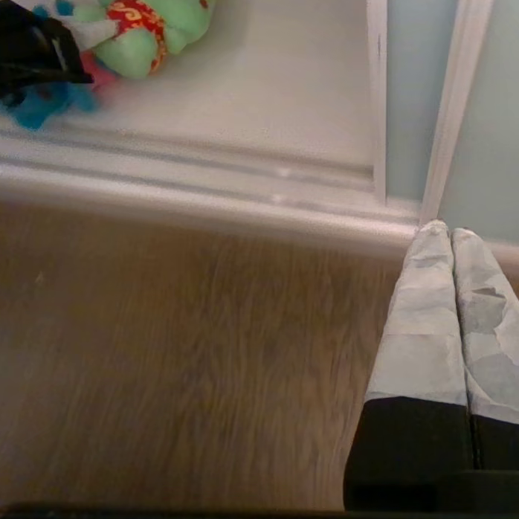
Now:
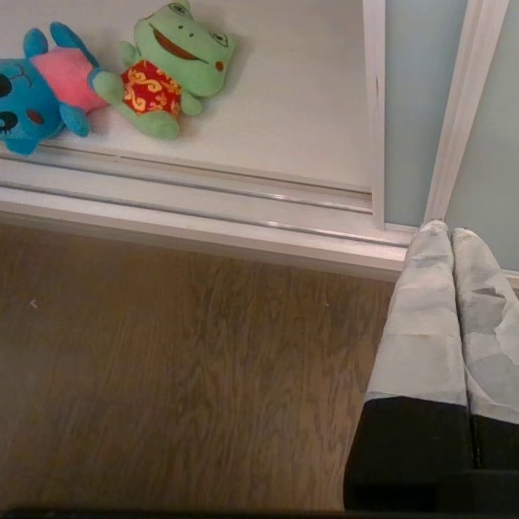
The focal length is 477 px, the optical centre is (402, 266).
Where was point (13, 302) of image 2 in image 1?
[19, 278]
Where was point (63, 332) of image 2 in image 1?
[69, 307]
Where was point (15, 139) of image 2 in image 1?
[23, 113]
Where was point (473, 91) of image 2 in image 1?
[475, 42]
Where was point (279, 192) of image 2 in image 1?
[283, 168]
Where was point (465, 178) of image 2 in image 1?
[467, 140]
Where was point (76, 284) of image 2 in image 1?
[81, 260]
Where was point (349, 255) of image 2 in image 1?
[351, 230]
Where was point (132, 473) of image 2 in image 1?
[138, 444]
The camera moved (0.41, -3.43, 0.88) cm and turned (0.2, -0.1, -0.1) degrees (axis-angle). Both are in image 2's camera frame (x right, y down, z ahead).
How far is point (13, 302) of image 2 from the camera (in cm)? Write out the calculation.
Match in image 1: (19, 278)
Lens distortion: too large to triangulate
Depth by eye: about 68.9 cm
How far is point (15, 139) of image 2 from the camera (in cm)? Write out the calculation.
Match in image 1: (23, 113)
Lens distortion: too large to triangulate
Depth by eye: about 62.1 cm
